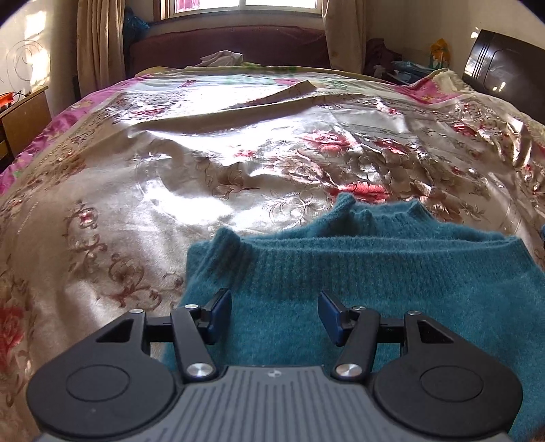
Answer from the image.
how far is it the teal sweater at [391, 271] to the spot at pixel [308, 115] 45 centimeters
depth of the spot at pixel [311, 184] 32 centimeters
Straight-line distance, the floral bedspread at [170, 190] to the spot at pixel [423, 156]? 44 centimeters
